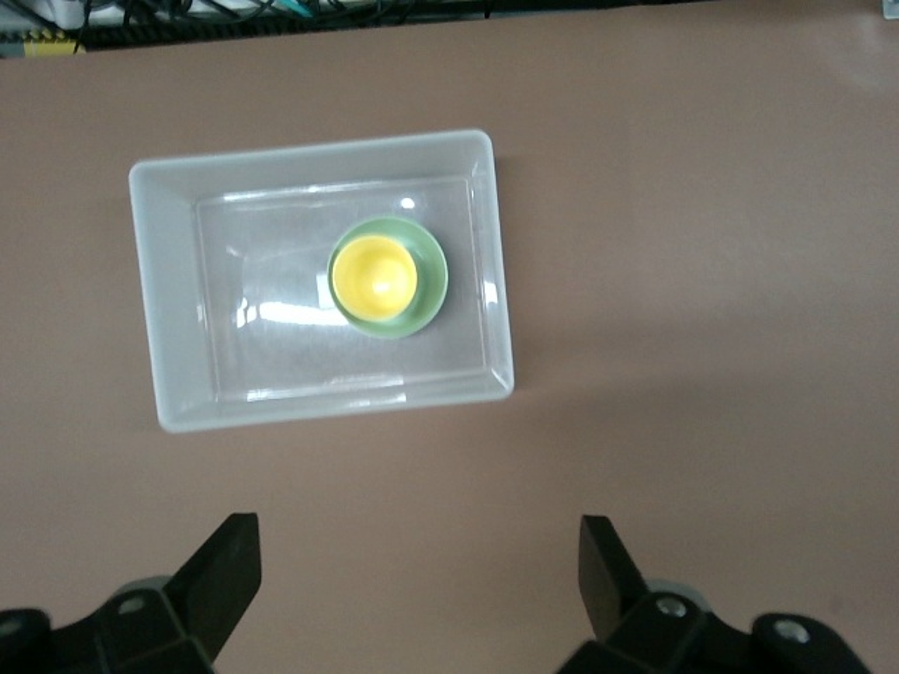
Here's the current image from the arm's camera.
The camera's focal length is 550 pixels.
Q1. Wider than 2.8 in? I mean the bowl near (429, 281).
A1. yes

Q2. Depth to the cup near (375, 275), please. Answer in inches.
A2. Around 19.7 in.

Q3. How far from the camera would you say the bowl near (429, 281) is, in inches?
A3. I'd say 21.0 in.

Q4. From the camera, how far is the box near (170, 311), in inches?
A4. About 20.1 in.

